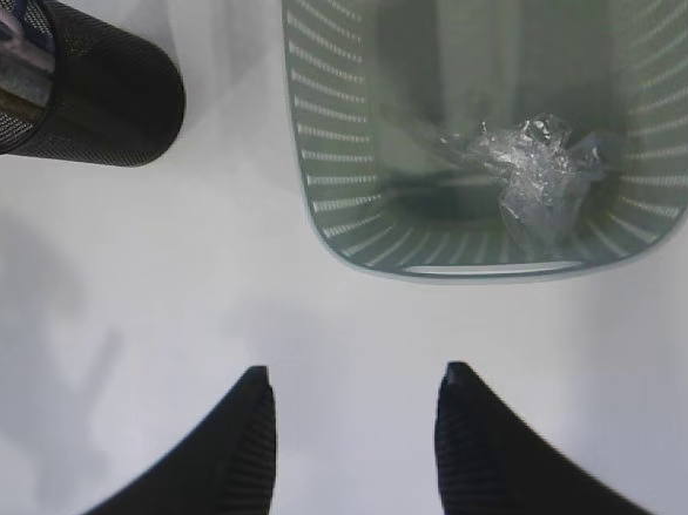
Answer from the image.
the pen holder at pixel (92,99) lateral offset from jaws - left 12.3 centimeters
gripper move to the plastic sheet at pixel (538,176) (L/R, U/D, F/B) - right 8.4 centimeters, up 0.2 centimeters, forward 14.2 centimeters
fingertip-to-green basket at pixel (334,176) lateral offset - left 0.6 centimeters
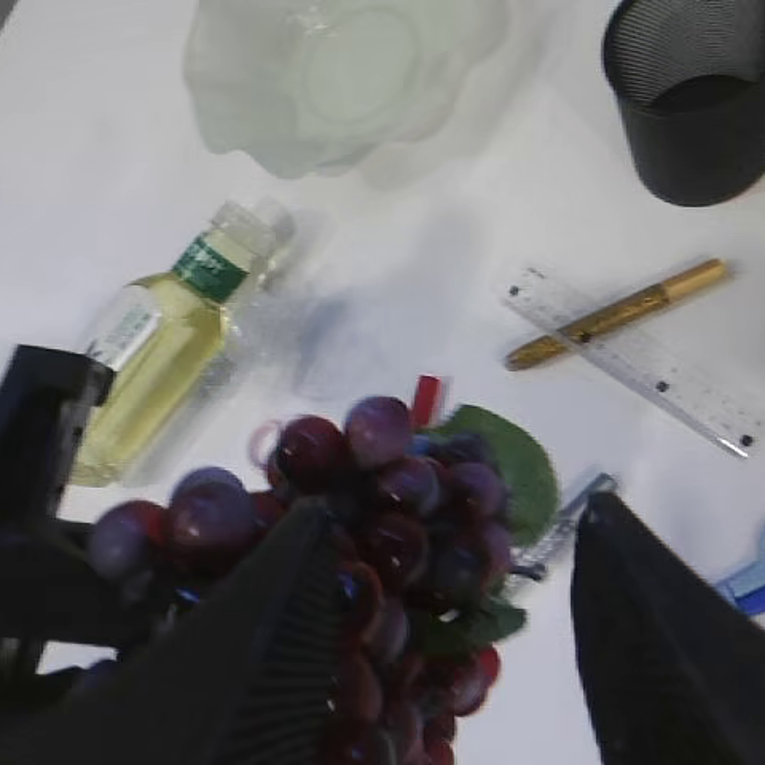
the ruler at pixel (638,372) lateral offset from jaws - right 10.8 centimeters
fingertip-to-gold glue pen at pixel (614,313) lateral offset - right 9.7 centimeters
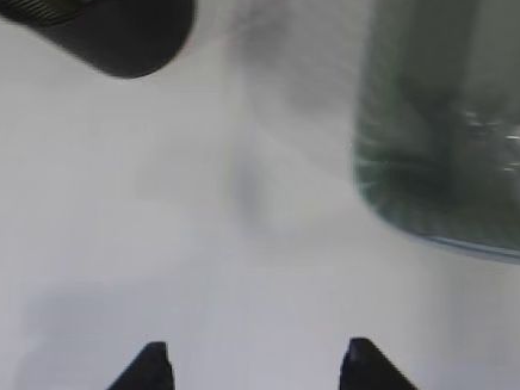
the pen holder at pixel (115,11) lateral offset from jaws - left 5.9 centimeters
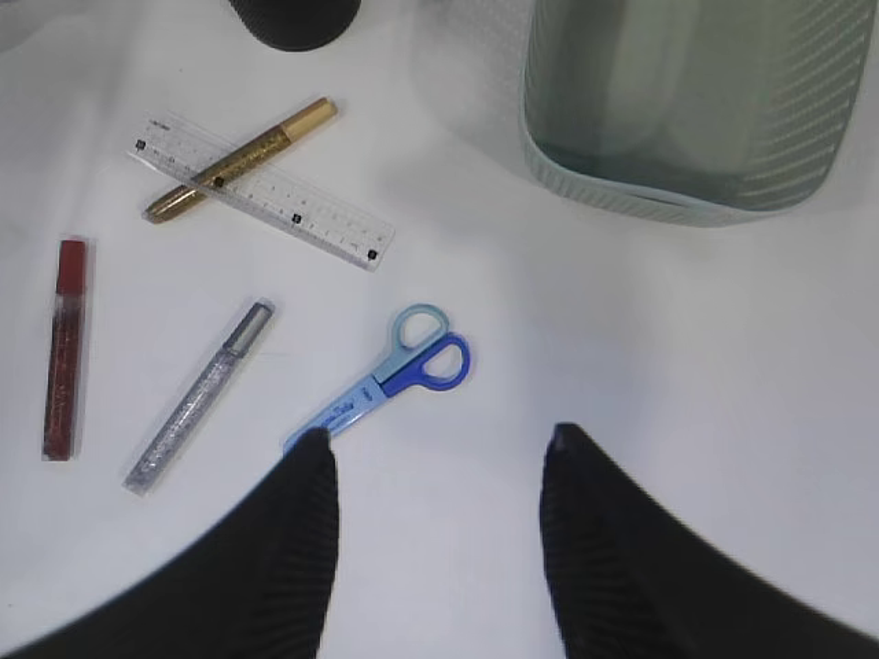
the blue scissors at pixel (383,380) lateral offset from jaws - left 2.6 centimeters
